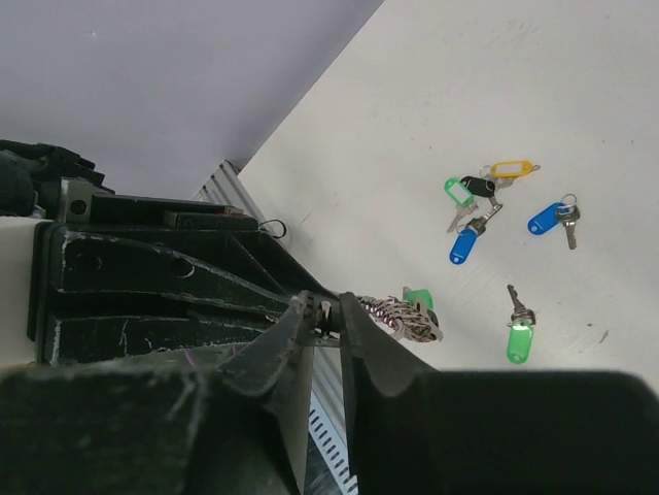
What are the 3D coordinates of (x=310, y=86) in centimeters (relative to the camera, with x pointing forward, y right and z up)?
(81.7, -4.2, 33.5)

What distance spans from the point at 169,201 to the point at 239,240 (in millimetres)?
38

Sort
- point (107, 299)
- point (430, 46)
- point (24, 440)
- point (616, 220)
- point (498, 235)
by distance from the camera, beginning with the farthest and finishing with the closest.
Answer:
point (430, 46)
point (498, 235)
point (616, 220)
point (107, 299)
point (24, 440)

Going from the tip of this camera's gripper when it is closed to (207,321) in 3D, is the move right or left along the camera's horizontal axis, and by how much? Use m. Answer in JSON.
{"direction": "left", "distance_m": 0.050}

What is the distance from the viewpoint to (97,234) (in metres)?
0.146

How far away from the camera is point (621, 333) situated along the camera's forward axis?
15.78 inches

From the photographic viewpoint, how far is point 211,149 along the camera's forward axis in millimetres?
803

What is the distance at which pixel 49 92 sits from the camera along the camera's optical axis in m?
0.594

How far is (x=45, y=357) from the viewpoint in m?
0.152

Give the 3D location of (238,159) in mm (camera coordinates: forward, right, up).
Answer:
(854, -198, 194)

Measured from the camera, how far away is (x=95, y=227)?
0.501 feet

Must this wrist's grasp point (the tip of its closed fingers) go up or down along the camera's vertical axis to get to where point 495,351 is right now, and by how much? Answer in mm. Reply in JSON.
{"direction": "down", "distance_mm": 98}

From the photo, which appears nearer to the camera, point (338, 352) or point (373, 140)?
point (338, 352)

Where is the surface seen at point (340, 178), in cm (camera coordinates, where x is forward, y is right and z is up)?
(65.5, 1.5, 11.6)

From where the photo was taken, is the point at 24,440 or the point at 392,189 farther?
the point at 392,189

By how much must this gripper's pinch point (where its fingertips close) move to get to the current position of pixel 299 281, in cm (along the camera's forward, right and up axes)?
(5.1, -1.4, 0.2)

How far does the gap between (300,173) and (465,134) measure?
28.8cm

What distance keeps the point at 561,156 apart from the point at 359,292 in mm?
309

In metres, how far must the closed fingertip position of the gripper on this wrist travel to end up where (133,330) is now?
0.080

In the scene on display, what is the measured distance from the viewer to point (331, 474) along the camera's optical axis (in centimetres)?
53.1

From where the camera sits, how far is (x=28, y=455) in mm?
30

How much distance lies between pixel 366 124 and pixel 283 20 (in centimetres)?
24.9

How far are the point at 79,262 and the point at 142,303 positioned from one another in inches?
1.15

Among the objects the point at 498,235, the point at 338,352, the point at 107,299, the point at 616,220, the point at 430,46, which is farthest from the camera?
the point at 430,46

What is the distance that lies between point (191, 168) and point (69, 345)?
717 mm

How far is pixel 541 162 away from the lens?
489 mm
